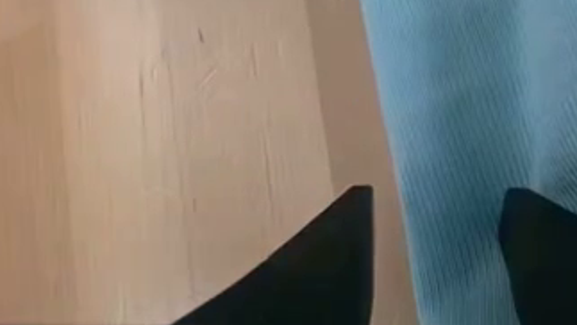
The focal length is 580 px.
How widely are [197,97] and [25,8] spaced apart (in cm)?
8.5

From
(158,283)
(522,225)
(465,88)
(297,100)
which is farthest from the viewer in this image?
(158,283)

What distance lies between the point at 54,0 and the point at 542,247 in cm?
17.4

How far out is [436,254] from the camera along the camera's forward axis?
0.115 m

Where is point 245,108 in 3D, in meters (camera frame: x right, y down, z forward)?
(-0.010, -0.014, 0.152)

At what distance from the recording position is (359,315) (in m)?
0.096

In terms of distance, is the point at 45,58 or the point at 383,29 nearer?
the point at 383,29

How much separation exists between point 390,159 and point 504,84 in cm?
3.0

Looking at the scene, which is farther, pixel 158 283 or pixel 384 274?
pixel 158 283

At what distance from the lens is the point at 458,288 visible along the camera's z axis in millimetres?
112

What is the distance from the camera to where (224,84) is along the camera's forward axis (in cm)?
15.7

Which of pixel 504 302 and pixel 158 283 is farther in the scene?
pixel 158 283

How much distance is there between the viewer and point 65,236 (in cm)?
19.2

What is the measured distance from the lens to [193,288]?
6.32 inches

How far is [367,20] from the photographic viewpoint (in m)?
0.125

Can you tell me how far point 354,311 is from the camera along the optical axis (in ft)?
0.304

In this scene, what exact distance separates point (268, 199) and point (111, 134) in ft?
0.196

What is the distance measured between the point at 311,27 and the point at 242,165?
39 mm

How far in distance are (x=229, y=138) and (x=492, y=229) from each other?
0.073 metres

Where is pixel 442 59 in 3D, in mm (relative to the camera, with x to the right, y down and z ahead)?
(32, -21, 117)

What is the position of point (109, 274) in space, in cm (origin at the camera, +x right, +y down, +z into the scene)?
(-5.0, 3.2, 17.9)

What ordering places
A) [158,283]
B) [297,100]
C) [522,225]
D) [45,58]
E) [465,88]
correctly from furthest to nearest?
[45,58]
[158,283]
[297,100]
[465,88]
[522,225]

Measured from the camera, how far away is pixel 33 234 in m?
0.201
